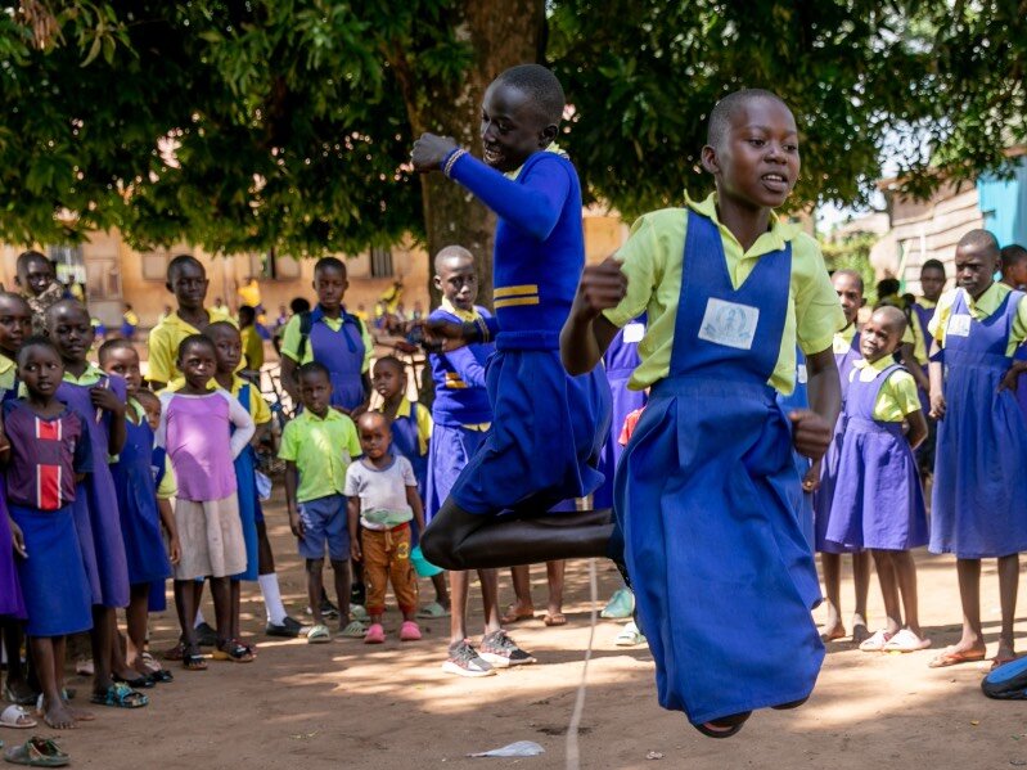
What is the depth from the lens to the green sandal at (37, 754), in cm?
569.5
